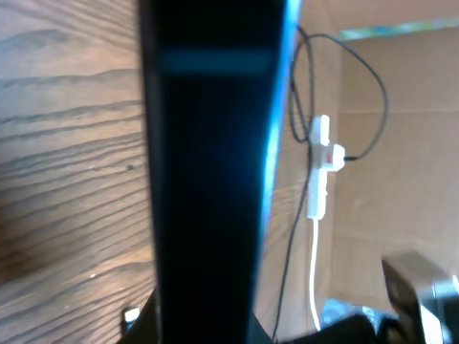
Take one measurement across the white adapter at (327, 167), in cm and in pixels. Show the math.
True size ≈ 5.5 cm
Opposite edges: (312, 166), (342, 168)
Size in pixels = √((342 − 312)² + (168 − 166)²) = 30 px
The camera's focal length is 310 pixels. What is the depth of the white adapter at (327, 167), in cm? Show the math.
Distance from the camera = focal length × true size ÷ size in pixels = 310 × 5.5 ÷ 30 = 56.8 cm
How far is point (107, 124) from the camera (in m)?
0.168
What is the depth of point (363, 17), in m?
0.779
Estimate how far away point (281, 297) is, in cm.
50.3
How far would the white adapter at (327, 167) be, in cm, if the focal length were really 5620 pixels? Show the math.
Distance from the camera = focal length × true size ÷ size in pixels = 5620 × 5.5 ÷ 30 = 1030.3 cm
